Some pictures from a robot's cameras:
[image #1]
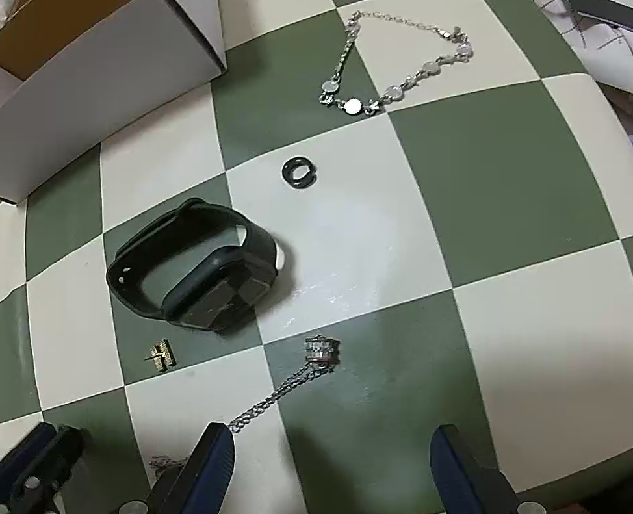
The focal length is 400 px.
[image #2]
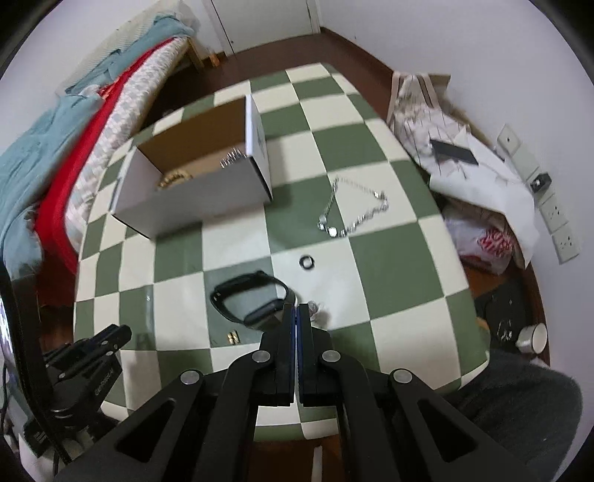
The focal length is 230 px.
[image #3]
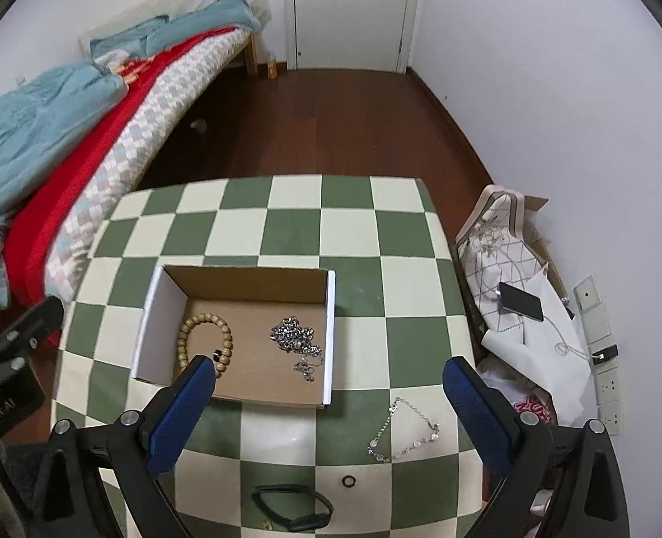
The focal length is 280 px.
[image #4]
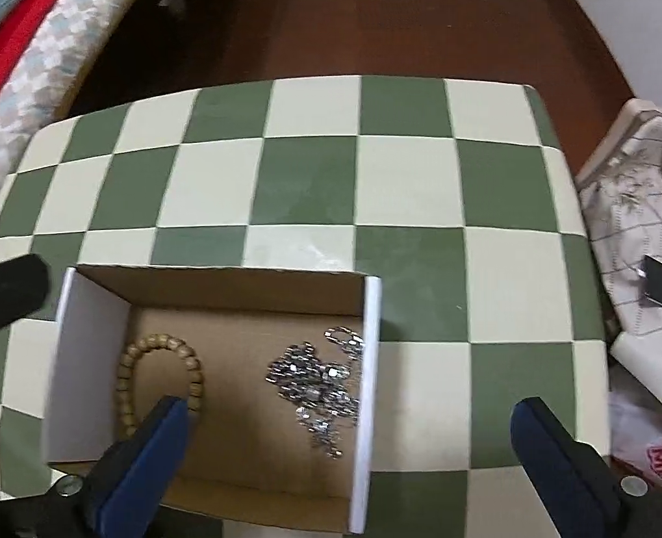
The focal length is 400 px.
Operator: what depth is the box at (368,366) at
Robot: Seen from the camera, the box at (368,366) lies at a depth of 17.0 cm.
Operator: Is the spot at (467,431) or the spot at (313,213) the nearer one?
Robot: The spot at (467,431) and the spot at (313,213) differ in depth, and the closer of them is the spot at (467,431).
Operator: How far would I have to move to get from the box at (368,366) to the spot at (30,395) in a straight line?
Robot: The estimated distance from the spot at (30,395) to the box at (368,366) is 28.3 cm.
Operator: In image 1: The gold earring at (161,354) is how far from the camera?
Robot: In camera coordinates, the gold earring at (161,354) has a depth of 16.4 cm.
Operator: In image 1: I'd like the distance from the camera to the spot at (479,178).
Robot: The distance between the camera and the spot at (479,178) comes out to 14.8 cm.
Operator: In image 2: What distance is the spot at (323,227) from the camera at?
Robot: From the lens, the spot at (323,227) is about 22.0 cm away.
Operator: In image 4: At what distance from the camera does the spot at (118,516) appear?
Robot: The image puts the spot at (118,516) at a depth of 6.4 cm.
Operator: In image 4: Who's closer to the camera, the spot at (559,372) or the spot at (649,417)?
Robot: Of the two, the spot at (559,372) and the spot at (649,417), the one nearest the camera is the spot at (559,372).
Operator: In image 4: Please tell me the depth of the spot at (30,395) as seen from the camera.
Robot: The spot at (30,395) has a depth from the camera of 24.9 cm.
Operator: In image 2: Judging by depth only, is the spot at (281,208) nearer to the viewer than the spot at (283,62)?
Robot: yes
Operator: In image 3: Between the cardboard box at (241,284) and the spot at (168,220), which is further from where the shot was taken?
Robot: Of the two, the spot at (168,220) and the cardboard box at (241,284), the farther is the spot at (168,220).
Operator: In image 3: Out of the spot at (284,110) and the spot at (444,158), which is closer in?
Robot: Between the spot at (284,110) and the spot at (444,158), the lens is nearest to the spot at (444,158).
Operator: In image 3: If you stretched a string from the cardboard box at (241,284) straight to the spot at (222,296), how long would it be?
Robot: Taking depth into account, the cardboard box at (241,284) and the spot at (222,296) are 4.0 cm apart.
